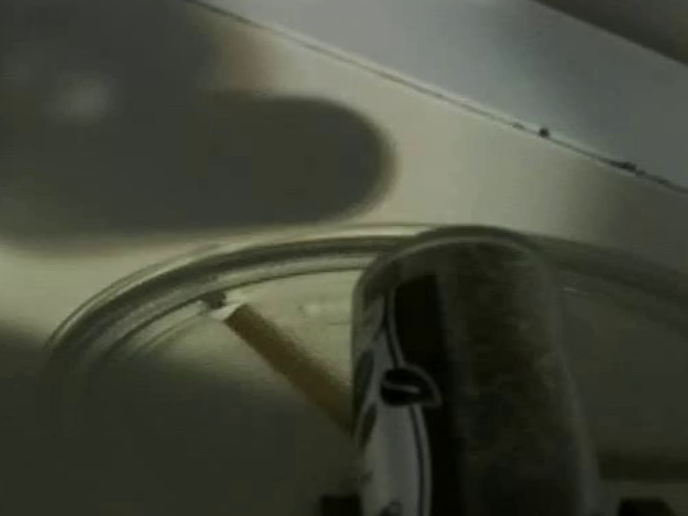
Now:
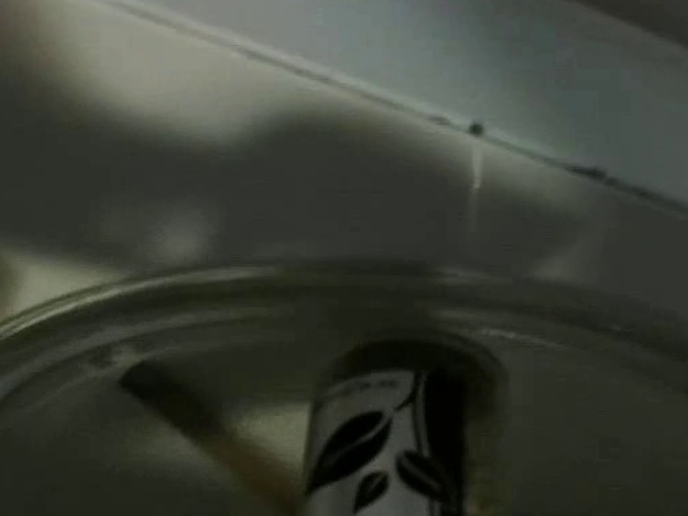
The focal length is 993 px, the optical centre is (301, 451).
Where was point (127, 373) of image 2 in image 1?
[232, 313]
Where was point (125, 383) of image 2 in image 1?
[228, 322]
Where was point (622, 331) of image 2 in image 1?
[638, 285]
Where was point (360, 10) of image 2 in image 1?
[458, 40]
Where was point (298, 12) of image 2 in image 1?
[414, 43]
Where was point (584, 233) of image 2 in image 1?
[616, 211]
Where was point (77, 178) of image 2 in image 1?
[231, 161]
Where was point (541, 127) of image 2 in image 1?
[589, 132]
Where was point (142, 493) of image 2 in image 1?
[228, 416]
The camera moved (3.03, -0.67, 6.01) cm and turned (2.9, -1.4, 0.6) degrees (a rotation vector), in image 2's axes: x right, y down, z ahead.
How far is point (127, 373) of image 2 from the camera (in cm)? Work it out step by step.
Same point in image 1: (232, 313)
Lens distortion: small
Without the rotation = (232, 313) rotated by (-2.9, 1.4, -0.6) degrees = (256, 365)
Shift in x = 256 - 127 = 129 px
Pixels from centre = 256 - 301 = -45 px
Depth = (focal length * move right - pixels from centre * move ahead) / shift = (993 * 3.03 - (-45) * 6.01) / 129 = (3008.79 - (-270.45)) / 129 = 3279.24 / 129 = 25.4 cm
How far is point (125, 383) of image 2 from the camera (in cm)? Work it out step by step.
Same point in image 1: (228, 322)
Lens distortion: small
Without the rotation = (228, 322) rotated by (-2.9, 1.4, -0.6) degrees = (252, 374)
Shift in x = 252 - 125 = 127 px
Pixels from centre = 252 - 301 = -49 px
Depth = (focal length * move right - pixels from centre * move ahead) / shift = (993 * 3.03 - (-49) * 6.01) / 127 = (3008.79 - (-294.49)) / 127 = 3303.28 / 127 = 26.0 cm
